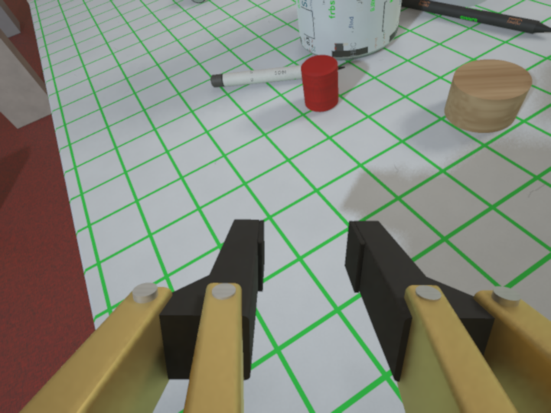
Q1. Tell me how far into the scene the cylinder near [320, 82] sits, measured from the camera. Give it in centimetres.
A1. About 19.6 centimeters

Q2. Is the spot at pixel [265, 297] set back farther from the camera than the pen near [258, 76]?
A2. No

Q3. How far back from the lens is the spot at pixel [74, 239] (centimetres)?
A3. About 113.2 centimeters

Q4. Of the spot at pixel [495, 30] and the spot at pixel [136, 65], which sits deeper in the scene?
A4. The spot at pixel [136, 65]

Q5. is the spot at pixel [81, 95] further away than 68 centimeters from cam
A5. No

